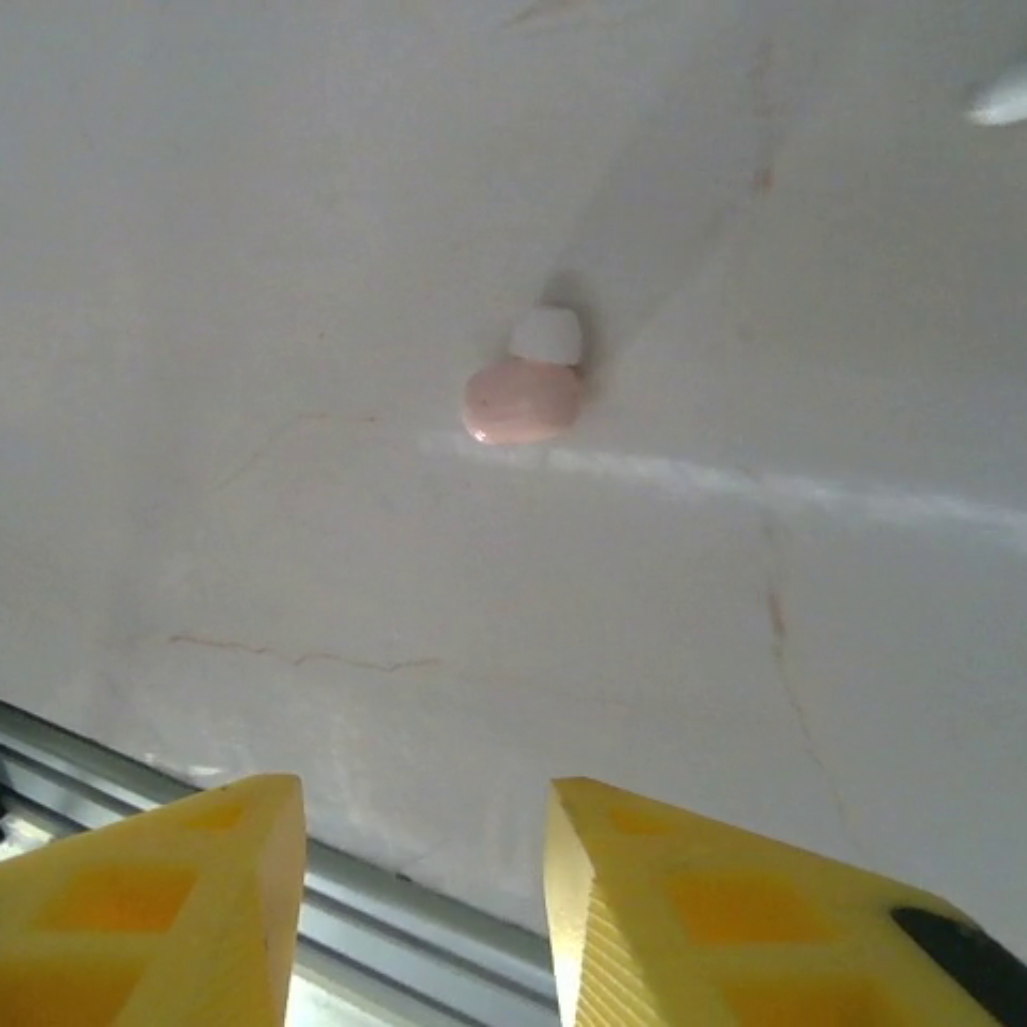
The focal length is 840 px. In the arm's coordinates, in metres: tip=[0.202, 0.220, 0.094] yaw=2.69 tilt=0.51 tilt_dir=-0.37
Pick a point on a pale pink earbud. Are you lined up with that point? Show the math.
Pale pink earbud: pixel (525, 396)
Going straight down, the gripper lands at: (636, 510)
Error right in the picture ≈ -0.020 m
Error up in the picture ≈ 0.021 m
Picture right, in the arm's axes = (cos(yaw), sin(yaw)) = (cos(2.69), sin(2.69)) = (-0.900, 0.436)
Picture up, in the arm's axes = (-sin(yaw), cos(yaw)) = (-0.436, -0.900)
Move = error right × picture right + error up × picture up = -0.020 × (-0.900, 0.436) + 0.021 × (-0.436, -0.900) = (0.009, -0.028) m
New position = tip + move = (0.202, 0.220) + (0.009, -0.028) = (0.211, 0.192) m
Distance to move = √(0.009² + (-0.028)²) = 0.029 m
Lined up (within 0.02 m)? 0.029 ≥ 0.02, so no
